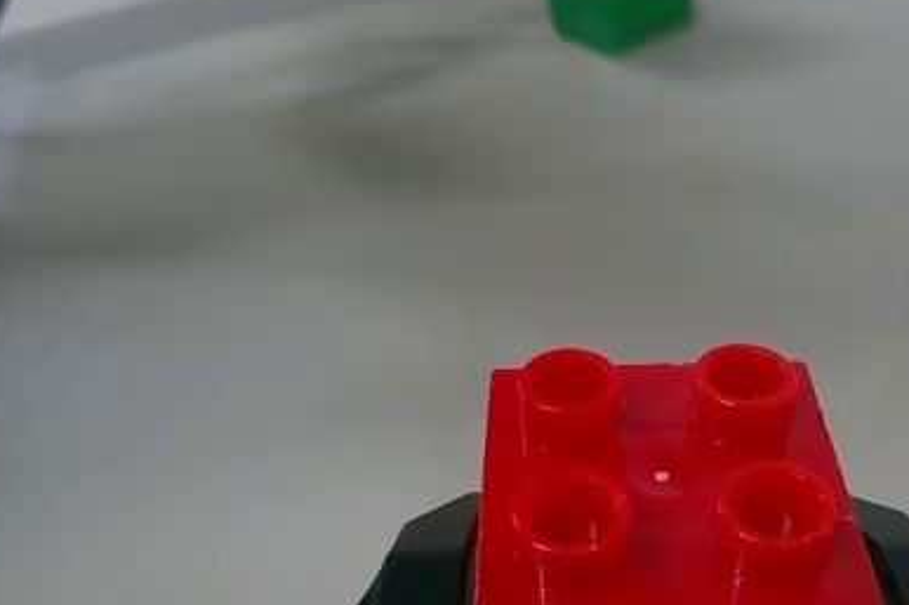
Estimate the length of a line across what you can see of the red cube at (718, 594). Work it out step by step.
Physical size ≈ 3.0 cm
Edges: (476, 598), (876, 592)
Size in pixels = √((876 - 476)² + (598 - 592)²) = 400 px
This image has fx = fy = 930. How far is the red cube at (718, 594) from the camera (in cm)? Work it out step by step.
Depth = focal length · physical size / size in pixels = 930 · 3.0 / 400 = 7.0 cm
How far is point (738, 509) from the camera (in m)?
0.072
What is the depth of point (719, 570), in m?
0.071
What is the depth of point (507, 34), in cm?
28.5
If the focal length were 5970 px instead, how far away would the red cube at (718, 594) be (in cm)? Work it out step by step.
Depth = focal length · physical size / size in pixels = 5970 · 3.0 / 400 = 44.8 cm
